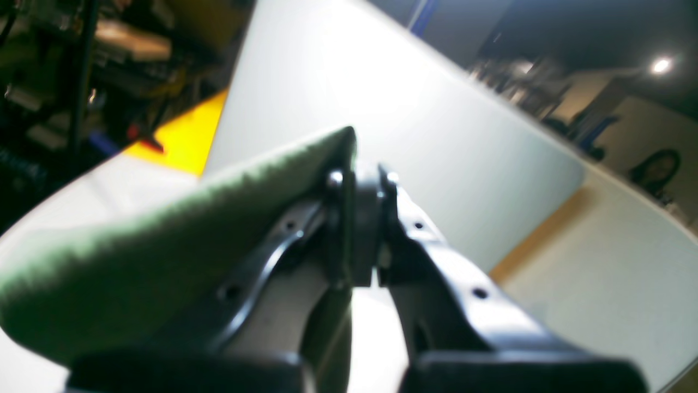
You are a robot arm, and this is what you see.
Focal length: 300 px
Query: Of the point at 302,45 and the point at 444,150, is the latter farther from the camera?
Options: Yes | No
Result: Yes
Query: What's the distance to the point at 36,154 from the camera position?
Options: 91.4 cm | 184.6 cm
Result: 91.4 cm
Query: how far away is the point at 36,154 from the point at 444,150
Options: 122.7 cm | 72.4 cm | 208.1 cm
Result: 122.7 cm
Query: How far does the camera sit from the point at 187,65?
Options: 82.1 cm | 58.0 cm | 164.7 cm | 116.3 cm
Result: 82.1 cm
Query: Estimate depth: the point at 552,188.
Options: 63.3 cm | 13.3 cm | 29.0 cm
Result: 63.3 cm
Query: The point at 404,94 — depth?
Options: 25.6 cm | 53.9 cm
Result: 53.9 cm
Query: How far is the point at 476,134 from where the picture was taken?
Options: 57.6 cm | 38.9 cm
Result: 57.6 cm
